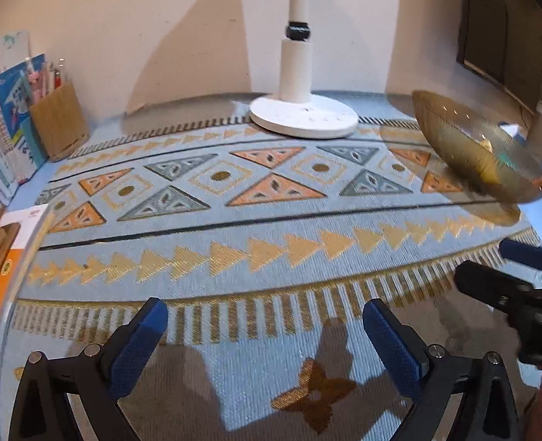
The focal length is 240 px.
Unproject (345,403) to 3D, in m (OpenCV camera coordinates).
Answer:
(0.040, 0.093, 0.091)

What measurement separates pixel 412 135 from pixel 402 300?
305 mm

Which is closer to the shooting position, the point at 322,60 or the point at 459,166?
the point at 459,166

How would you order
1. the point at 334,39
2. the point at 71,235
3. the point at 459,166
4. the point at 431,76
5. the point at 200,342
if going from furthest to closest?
the point at 431,76 > the point at 334,39 > the point at 459,166 > the point at 71,235 > the point at 200,342

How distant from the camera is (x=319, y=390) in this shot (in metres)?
0.097

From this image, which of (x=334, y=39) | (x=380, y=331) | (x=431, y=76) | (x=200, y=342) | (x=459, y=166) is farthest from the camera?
(x=431, y=76)

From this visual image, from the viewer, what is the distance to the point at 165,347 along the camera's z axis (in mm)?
110

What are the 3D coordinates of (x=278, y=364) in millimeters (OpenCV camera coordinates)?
(4, 75, 108)

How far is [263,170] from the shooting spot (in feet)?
0.742

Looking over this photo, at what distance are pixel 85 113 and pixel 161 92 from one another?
0.548ft

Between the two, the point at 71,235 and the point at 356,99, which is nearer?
the point at 71,235

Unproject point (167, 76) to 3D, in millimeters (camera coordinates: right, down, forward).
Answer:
(-175, -250, 326)

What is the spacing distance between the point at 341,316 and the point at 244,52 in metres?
0.399

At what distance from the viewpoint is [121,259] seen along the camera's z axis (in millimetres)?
149

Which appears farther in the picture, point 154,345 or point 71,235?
point 71,235

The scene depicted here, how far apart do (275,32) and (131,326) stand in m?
0.424

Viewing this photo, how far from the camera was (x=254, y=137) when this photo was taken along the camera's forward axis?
27.5 cm

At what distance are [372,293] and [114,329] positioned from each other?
0.545 feet

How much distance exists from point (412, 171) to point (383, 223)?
0.115m

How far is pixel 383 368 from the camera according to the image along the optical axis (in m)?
0.103

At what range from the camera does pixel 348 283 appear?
142 millimetres

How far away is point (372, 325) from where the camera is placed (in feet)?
0.315

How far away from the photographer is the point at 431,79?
14.41 inches
